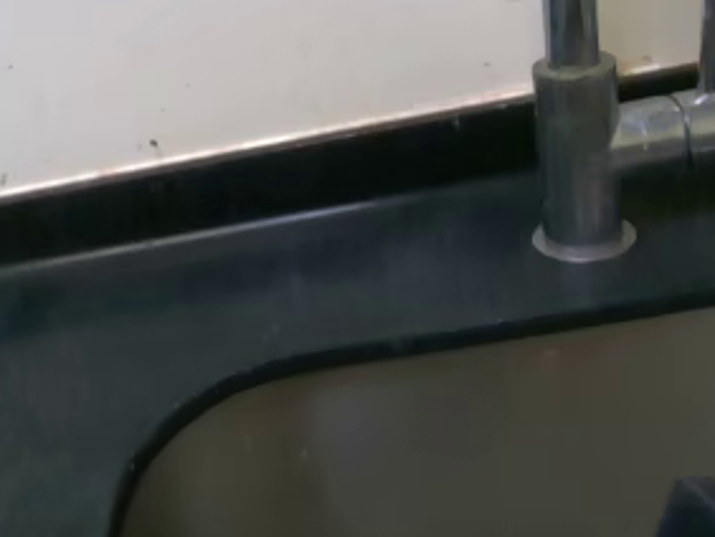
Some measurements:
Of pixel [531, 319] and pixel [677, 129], pixel [531, 319] is lower.
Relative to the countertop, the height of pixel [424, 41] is 8.7 cm.
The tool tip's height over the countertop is 16.8 cm.
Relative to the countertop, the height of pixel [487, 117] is 4.1 cm.
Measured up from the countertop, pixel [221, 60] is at 10.1 cm.
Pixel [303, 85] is 7.6 cm above the countertop.
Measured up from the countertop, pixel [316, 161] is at 3.4 cm.
